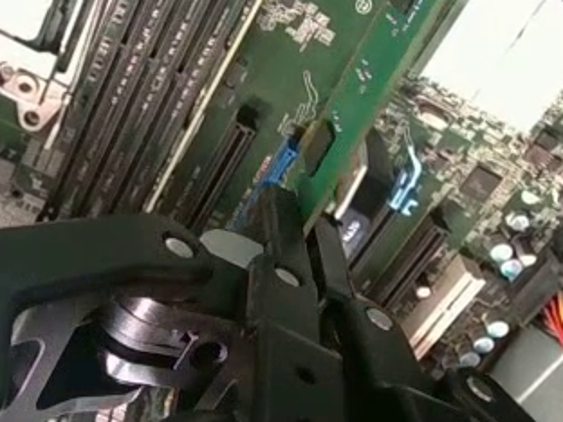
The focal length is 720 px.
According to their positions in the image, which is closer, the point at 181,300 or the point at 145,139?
the point at 181,300

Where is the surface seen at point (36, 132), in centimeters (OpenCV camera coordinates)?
(-8.8, -2.8, 25.6)

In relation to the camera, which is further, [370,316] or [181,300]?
[370,316]

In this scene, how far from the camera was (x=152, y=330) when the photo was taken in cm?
11.1

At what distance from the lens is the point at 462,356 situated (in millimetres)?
295

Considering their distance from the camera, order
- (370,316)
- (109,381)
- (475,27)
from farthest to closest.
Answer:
(475,27)
(370,316)
(109,381)

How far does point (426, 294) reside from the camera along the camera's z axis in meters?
0.28

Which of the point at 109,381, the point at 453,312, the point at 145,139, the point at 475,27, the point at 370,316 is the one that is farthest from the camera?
the point at 453,312

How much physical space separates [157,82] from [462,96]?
10.2cm

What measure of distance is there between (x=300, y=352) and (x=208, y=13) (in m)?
0.16

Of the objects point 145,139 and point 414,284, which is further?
point 414,284

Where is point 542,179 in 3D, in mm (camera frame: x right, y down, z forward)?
(95, -11, 268)

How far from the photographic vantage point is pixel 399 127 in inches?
10.15

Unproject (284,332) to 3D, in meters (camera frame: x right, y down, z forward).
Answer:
(0.000, 0.017, 0.102)

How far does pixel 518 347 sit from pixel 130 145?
17.5cm

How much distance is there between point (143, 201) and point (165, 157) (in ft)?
0.06

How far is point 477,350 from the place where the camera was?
29.5 cm

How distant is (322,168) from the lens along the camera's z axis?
0.544 ft

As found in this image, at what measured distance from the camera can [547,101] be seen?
0.24m

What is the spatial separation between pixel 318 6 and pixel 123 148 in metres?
0.08

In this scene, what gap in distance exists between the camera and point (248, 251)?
0.14m

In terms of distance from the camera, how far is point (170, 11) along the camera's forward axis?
0.24 meters

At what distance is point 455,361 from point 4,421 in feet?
0.78
